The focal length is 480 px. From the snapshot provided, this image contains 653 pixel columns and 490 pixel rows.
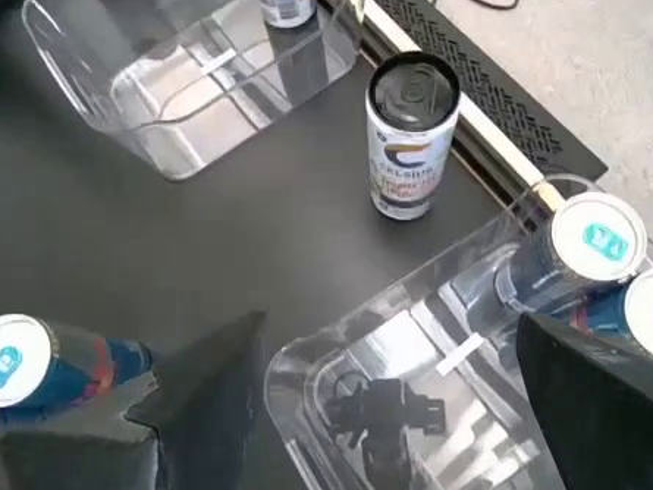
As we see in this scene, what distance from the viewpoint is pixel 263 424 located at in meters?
0.380

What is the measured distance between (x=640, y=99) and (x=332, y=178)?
1.325 m

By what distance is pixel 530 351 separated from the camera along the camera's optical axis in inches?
4.07

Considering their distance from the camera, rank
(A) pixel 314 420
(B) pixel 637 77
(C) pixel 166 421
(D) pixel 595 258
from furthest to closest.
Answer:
(B) pixel 637 77 → (A) pixel 314 420 → (D) pixel 595 258 → (C) pixel 166 421

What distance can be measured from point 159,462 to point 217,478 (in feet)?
0.080

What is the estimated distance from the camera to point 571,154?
70.7 centimetres

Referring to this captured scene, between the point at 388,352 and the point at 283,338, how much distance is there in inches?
3.42

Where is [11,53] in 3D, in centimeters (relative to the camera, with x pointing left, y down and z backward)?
(33.8, -20.6, -52.5)

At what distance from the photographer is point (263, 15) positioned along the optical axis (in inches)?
19.79

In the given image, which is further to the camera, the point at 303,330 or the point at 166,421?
the point at 303,330

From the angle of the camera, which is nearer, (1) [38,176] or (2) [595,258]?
(2) [595,258]

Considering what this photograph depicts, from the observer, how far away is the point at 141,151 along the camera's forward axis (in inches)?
15.57

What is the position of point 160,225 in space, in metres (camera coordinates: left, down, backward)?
(0.151, -0.018, -0.442)

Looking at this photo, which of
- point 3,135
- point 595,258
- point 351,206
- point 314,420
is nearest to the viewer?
point 595,258

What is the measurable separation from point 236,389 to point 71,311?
0.394 m

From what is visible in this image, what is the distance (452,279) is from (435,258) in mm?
24

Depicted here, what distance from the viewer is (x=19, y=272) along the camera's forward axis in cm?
44.2

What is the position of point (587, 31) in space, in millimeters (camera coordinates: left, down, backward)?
(-802, -655, -1434)

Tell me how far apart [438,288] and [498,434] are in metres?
0.122

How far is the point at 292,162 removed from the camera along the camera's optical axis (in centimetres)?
44.9

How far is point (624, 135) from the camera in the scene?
4.295 ft

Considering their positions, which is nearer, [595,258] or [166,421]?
[166,421]

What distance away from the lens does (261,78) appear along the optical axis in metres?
0.392
